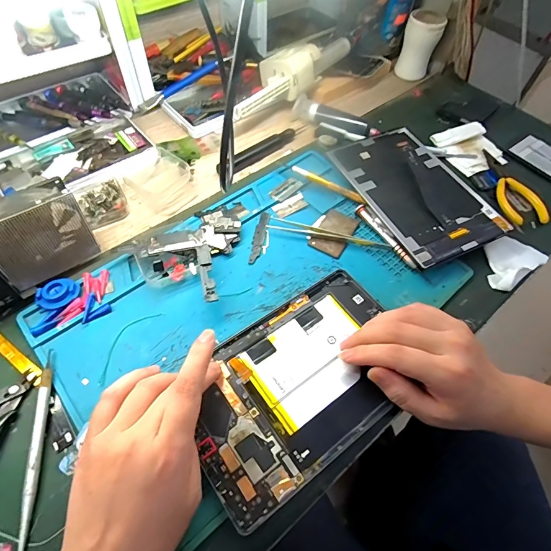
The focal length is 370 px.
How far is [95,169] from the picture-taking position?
0.443m

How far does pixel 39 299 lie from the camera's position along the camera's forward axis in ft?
1.095

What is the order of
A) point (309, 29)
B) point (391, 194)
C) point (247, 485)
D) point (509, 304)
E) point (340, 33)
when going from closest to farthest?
point (247, 485), point (391, 194), point (340, 33), point (309, 29), point (509, 304)

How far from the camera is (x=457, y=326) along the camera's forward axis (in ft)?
0.968

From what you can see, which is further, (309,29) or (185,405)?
(309,29)

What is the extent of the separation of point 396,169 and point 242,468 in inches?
13.88

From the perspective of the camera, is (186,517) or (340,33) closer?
(186,517)

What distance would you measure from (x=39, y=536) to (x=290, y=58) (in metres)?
0.546

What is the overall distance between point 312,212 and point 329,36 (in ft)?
1.215

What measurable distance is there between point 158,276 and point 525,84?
1182 millimetres

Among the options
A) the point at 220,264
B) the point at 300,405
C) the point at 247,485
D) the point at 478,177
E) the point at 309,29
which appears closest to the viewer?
the point at 247,485

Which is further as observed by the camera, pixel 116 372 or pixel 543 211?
pixel 543 211

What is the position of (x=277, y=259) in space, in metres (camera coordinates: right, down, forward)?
(0.002, -0.017, 0.383)

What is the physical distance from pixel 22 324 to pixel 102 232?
12.1 cm

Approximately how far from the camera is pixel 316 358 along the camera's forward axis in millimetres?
319

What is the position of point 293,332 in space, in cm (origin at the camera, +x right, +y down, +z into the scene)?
(1.7, 5.2, 33.2)

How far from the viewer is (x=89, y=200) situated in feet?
1.299

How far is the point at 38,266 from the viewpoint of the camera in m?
0.339

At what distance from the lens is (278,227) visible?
401 mm

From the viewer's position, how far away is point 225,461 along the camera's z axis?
10.69 inches

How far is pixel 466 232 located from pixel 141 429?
35.5 centimetres

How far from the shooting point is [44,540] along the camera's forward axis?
25.0 cm

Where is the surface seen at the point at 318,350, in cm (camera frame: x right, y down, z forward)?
(3.8, 6.6, 32.4)
